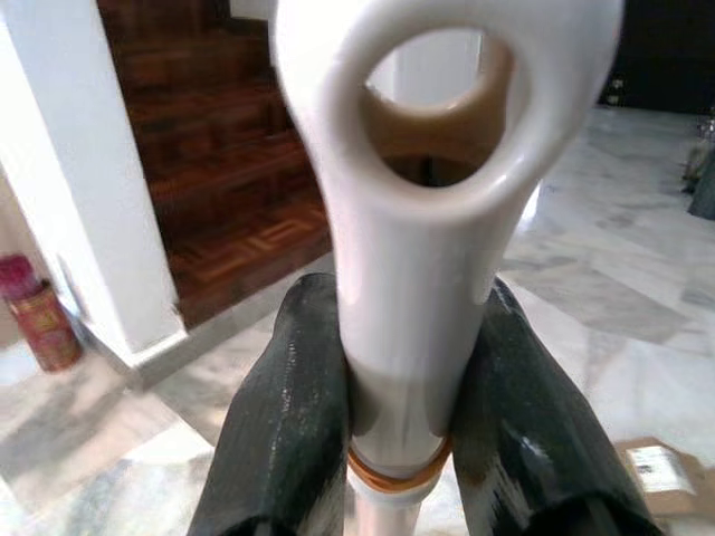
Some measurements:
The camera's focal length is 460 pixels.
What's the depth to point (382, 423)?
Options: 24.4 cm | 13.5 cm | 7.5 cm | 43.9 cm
7.5 cm

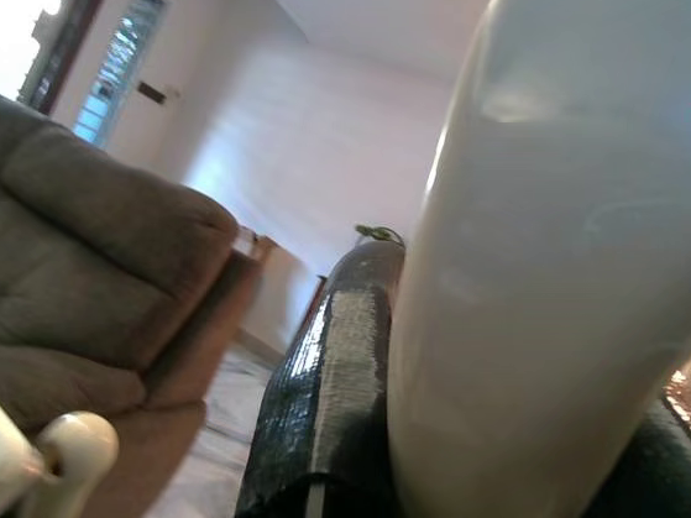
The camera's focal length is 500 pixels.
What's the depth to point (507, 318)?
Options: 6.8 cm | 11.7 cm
6.8 cm

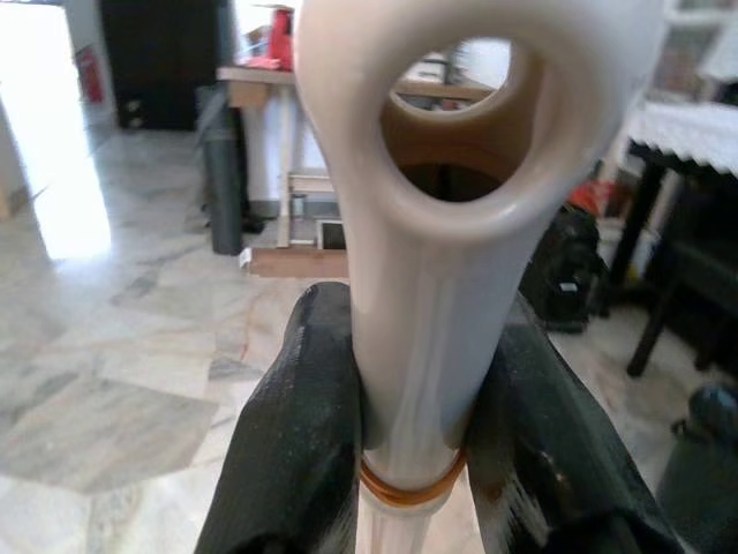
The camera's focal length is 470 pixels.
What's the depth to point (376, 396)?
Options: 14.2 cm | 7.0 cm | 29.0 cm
7.0 cm

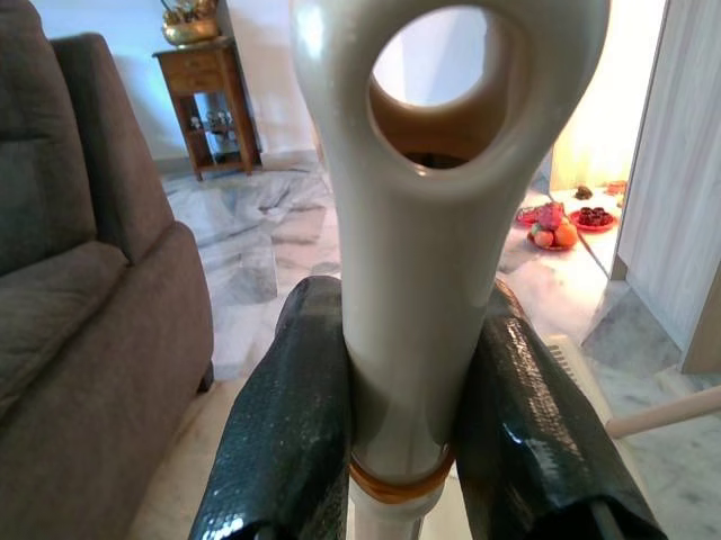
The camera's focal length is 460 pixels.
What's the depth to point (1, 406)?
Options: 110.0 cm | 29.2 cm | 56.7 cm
56.7 cm

